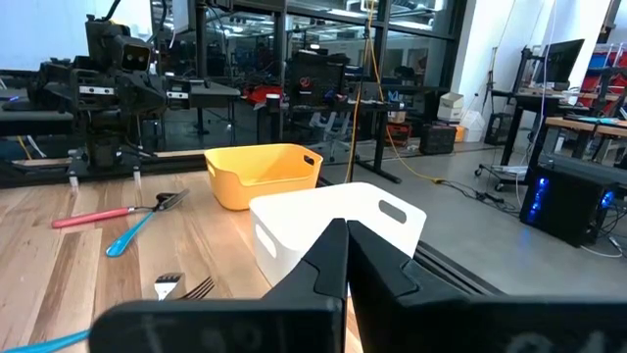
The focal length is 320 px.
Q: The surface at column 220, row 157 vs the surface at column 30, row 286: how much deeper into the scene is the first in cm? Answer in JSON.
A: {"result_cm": 28}
